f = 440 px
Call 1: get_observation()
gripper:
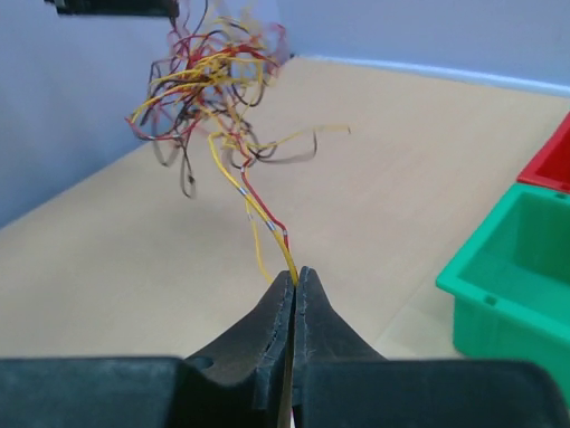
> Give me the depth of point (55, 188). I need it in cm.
68 cm
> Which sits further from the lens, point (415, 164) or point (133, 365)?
point (415, 164)
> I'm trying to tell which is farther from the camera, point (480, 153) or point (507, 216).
point (480, 153)
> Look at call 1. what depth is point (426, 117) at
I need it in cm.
55 cm
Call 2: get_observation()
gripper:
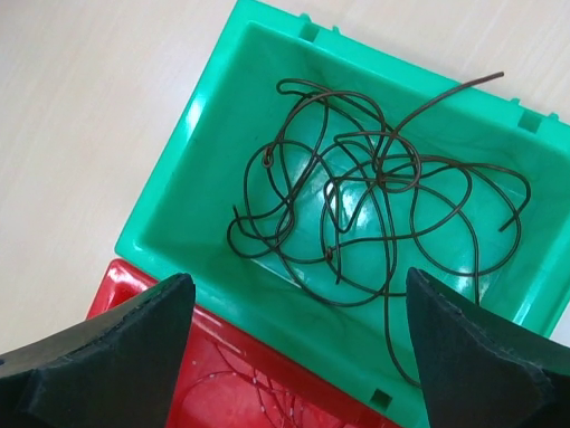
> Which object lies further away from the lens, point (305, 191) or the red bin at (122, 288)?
point (305, 191)
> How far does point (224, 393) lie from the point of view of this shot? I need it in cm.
25 cm
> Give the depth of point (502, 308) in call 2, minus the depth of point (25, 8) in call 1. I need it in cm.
-40 cm
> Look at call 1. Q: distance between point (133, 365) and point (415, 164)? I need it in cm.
48 cm
